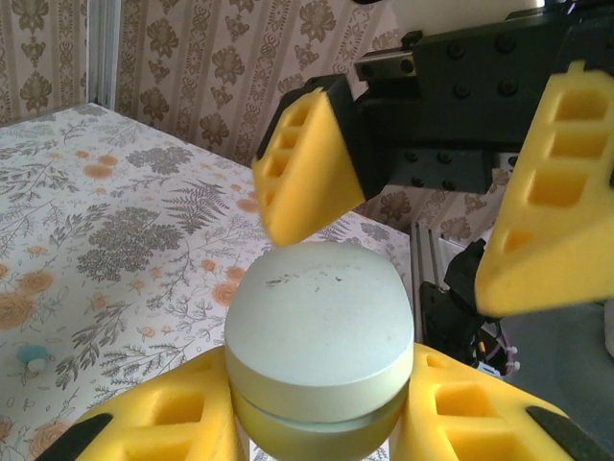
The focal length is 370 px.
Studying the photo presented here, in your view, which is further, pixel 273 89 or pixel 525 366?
pixel 273 89

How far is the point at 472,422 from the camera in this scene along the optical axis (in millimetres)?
65

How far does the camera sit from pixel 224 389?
0.252ft

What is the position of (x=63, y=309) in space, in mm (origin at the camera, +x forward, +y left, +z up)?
(374, 249, -79)

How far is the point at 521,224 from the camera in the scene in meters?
0.087

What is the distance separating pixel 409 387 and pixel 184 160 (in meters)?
0.687

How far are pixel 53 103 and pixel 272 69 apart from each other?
1.404 feet

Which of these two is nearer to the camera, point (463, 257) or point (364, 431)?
point (364, 431)

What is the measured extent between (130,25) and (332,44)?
40.7cm

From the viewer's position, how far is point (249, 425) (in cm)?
7.2

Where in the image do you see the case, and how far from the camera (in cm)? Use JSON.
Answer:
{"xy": [321, 331], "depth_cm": 7.1}

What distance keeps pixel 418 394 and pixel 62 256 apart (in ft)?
1.528

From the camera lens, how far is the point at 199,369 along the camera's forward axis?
0.081 m

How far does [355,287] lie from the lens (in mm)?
82

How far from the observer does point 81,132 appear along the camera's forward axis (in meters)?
0.655

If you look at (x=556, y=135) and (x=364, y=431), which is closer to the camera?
(x=364, y=431)

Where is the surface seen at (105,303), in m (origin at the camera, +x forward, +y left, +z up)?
(0.397, 0.220, -0.077)

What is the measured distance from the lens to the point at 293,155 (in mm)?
144
